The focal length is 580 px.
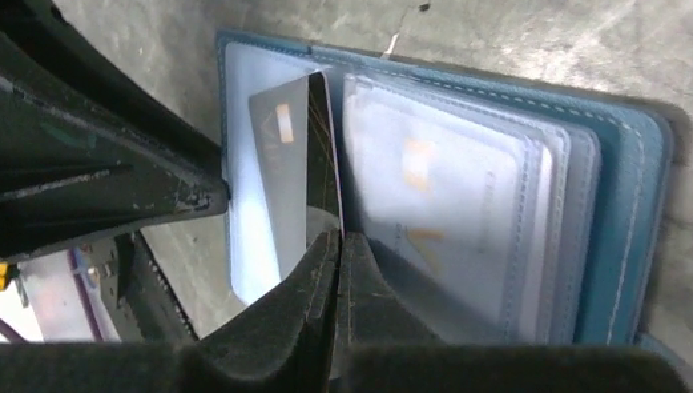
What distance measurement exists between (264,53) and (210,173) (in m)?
0.05

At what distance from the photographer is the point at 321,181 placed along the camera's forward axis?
15.8 cm

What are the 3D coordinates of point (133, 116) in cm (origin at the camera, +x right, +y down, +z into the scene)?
(-7.5, -2.8, 20.4)

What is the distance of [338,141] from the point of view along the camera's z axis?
0.15 meters

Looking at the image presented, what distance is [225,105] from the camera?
0.689 feet

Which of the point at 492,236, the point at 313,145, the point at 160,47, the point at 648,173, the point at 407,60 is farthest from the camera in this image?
the point at 160,47

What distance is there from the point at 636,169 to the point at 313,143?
85 millimetres

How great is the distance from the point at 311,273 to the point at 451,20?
0.204ft

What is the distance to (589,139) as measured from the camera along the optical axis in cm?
10.2

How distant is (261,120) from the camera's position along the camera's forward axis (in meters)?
0.18

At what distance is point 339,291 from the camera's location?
10.4 centimetres

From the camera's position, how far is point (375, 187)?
14.5cm

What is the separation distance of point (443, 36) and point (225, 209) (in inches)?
4.38

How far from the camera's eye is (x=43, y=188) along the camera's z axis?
183 mm

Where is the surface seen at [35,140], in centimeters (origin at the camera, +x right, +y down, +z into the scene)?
(-9.6, -1.7, 18.0)

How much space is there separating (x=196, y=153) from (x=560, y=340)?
142 millimetres

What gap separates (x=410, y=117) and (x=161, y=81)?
172 mm

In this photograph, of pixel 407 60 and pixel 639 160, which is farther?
pixel 407 60

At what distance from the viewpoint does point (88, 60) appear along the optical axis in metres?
0.20

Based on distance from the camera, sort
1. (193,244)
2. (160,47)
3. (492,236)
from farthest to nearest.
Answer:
1. (193,244)
2. (160,47)
3. (492,236)

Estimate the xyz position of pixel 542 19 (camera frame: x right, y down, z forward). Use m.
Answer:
(0.037, -0.034, 0.107)

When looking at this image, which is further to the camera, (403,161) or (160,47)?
(160,47)
